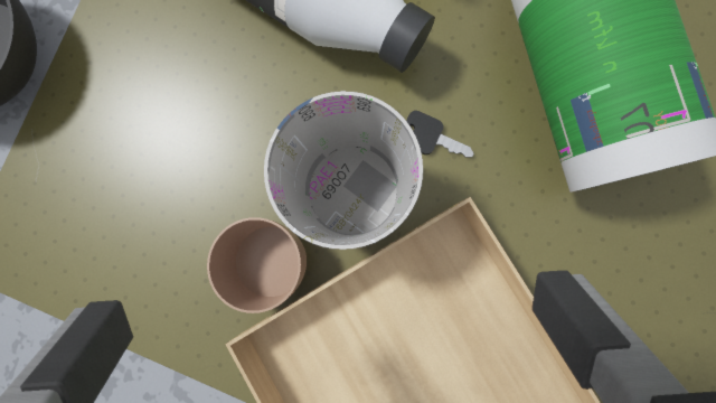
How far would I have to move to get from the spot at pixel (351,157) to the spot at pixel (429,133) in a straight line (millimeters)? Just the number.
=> 43
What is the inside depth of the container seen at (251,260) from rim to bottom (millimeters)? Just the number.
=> 31
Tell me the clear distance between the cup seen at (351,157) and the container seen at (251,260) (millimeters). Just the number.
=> 10
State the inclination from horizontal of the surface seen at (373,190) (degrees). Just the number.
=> 0
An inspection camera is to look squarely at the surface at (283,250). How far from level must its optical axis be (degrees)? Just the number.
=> 90
